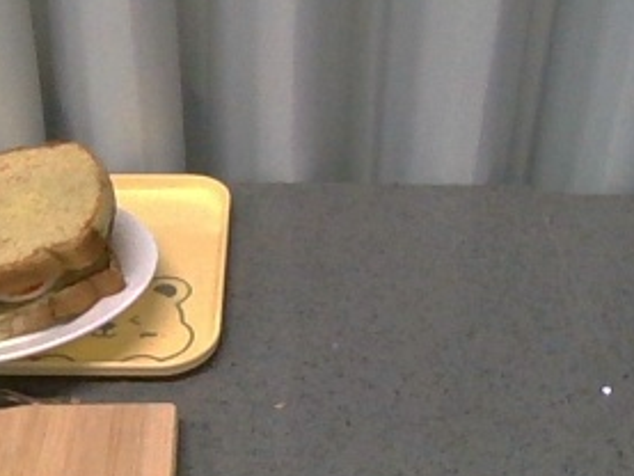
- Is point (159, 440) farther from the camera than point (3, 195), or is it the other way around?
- Point (3, 195)
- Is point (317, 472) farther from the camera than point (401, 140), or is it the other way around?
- Point (401, 140)
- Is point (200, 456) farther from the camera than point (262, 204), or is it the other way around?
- Point (262, 204)
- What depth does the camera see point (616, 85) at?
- 708 mm
